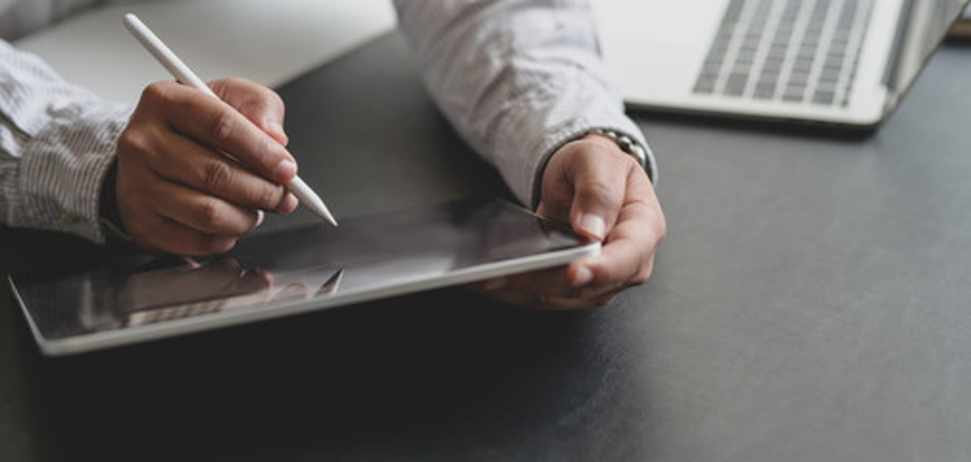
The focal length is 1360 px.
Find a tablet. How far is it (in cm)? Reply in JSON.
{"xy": [291, 274], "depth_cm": 61.1}
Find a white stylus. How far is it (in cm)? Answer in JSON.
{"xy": [206, 89], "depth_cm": 67.4}
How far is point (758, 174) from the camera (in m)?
0.778
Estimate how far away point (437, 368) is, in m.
0.632
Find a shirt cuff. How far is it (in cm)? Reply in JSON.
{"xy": [68, 176], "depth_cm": 73.3}
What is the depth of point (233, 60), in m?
0.897
